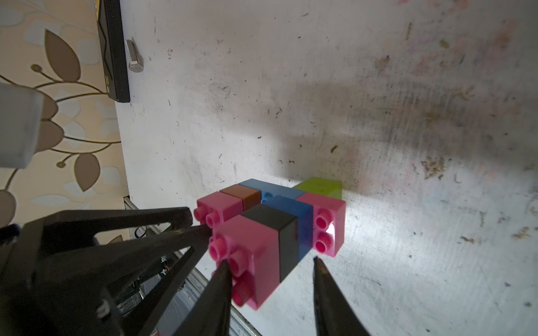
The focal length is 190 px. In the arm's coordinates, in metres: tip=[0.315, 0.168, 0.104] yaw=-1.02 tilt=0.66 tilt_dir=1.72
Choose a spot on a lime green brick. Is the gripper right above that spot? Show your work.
Lime green brick: at (318, 186)
Spot straight below the gripper: (275, 271)
Error right in the picture: about -0.014 m (measured parallel to the ground, though from here the point appears right of the landing spot)
Error up in the picture: about 0.016 m
Picture right, in the arm's axes = (cos(yaw), sin(yaw)) = (cos(-1.02), sin(-1.02)) = (0.523, -0.852)
Picture up, in the arm's axes = (-sin(yaw), cos(yaw)) = (0.852, 0.523)
Move = error right * picture right + error up * picture up = -0.014 * (0.523, -0.852) + 0.016 * (0.852, 0.523) = (0.006, 0.020) m
Goal = tip + move = (0.315, 0.168) + (0.006, 0.020) = (0.321, 0.188) m
Distance to move = sqrt(0.006^2 + 0.020^2) = 0.021 m
Lined up (within 0.02 m)? 0.021 >= 0.02, so no
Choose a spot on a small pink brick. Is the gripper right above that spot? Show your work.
Small pink brick: at (329, 208)
Spot straight below the gripper: (275, 271)
Error right in the picture: about 0.010 m
Error up in the picture: about 0.016 m
Picture right, in the arm's axes = (cos(yaw), sin(yaw)) = (cos(-1.02), sin(-1.02)) = (0.523, -0.852)
Picture up, in the arm's axes = (-sin(yaw), cos(yaw)) = (0.852, 0.523)
Move = error right * picture right + error up * picture up = 0.010 * (0.523, -0.852) + 0.016 * (0.852, 0.523) = (0.019, 0.000) m
Goal = tip + move = (0.315, 0.168) + (0.019, 0.000) = (0.334, 0.168) m
Distance to move = sqrt(0.019^2 + 0.000^2) = 0.019 m
Lined up (within 0.02 m)? 0.019 < 0.02, so yes
